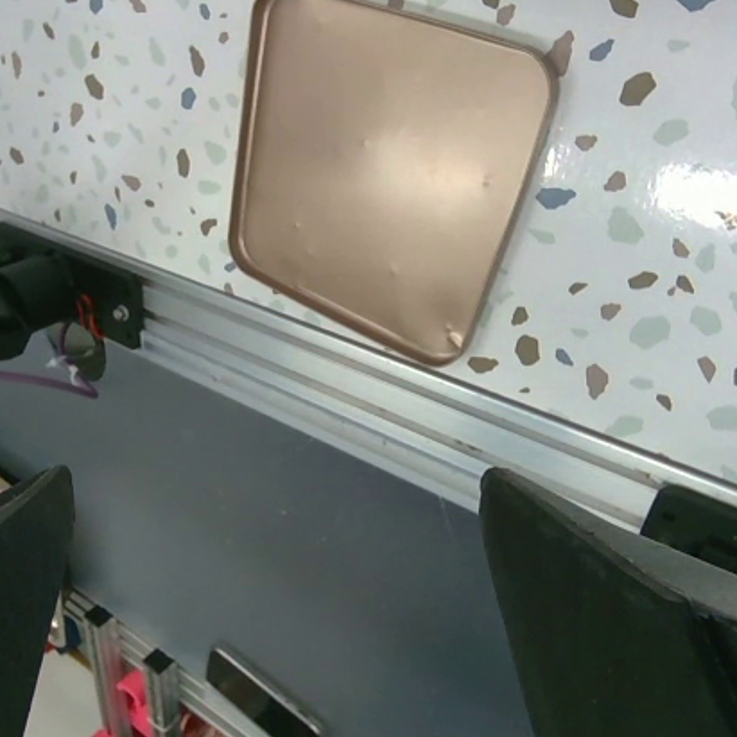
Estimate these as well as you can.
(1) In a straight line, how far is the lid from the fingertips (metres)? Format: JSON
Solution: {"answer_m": 0.302}
